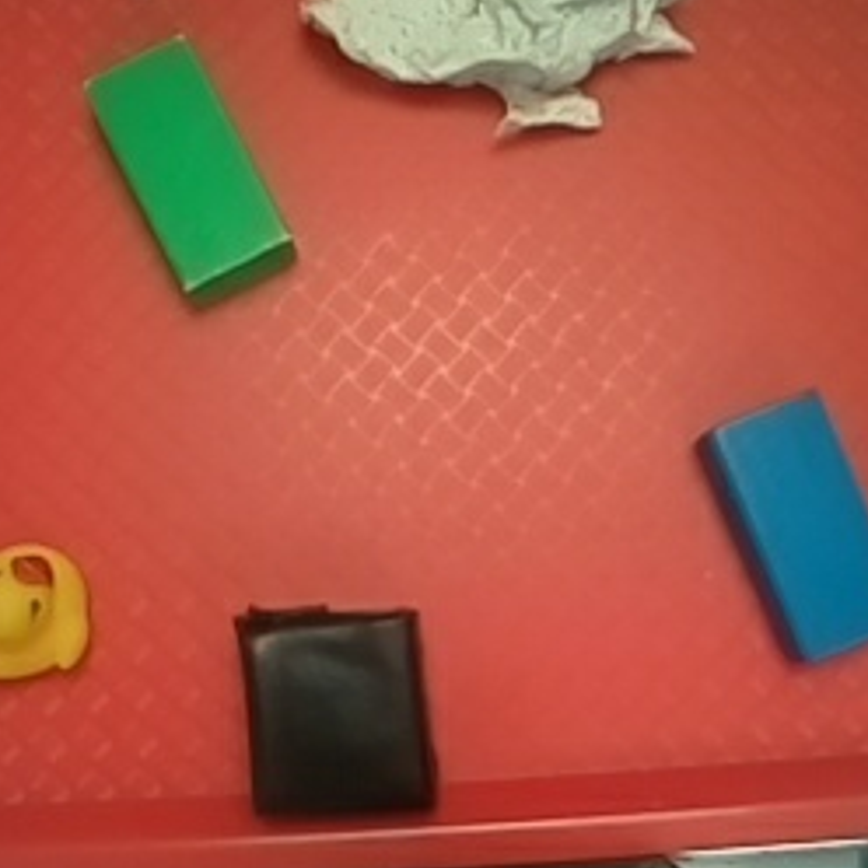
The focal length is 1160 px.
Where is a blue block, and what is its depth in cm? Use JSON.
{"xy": [799, 519], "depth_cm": 29.1}
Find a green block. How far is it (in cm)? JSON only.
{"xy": [190, 169], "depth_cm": 29.4}
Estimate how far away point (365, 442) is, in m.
0.300
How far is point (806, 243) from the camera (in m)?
0.305
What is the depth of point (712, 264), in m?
0.304
